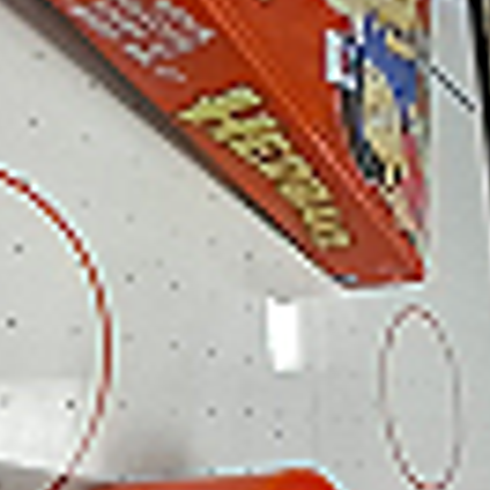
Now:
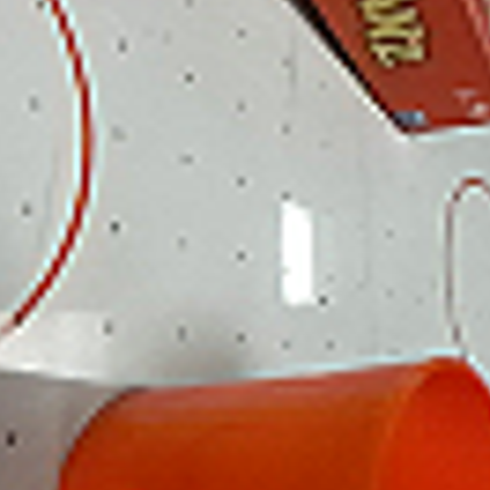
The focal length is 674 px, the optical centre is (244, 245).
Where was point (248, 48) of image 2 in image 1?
[218, 253]
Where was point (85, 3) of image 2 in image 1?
[105, 254]
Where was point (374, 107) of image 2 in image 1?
[319, 273]
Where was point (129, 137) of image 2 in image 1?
[134, 339]
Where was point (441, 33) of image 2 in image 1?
[360, 232]
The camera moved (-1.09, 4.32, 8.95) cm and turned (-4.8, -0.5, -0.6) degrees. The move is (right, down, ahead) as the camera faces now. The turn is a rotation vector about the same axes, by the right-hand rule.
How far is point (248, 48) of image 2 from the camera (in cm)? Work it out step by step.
Same point in image 1: (218, 253)
Lens distortion: small
Without the rotation = (218, 253) rotated by (4.8, 0.5, 0.6) degrees = (224, 196)
Shift in y = 196 - 48 = 148 px
Pixels from centre = 196 - 245 = -49 px
Depth = (focal length · move down - pixels from centre · move ahead) / shift = (674 · 4.32 - (-49) · 8.95) / 148 = (2911.68 - (-438.55)) / 148 = 3350.23 / 148 = 22.6 cm
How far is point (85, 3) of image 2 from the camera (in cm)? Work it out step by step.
Same point in image 1: (105, 254)
Lens distortion: small
Without the rotation = (105, 254) rotated by (4.8, 0.5, 0.6) degrees = (111, 196)
Shift in y = 196 - 3 = 193 px
Pixels from centre = 196 - 245 = -49 px
Depth = (focal length · move down - pixels from centre · move ahead) / shift = (674 · 4.32 - (-49) · 8.95) / 193 = (2911.68 - (-438.55)) / 193 = 3350.23 / 193 = 17.4 cm
